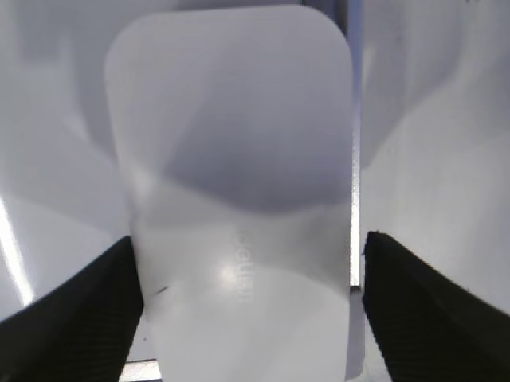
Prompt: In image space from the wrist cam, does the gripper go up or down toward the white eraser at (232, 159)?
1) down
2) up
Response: 2

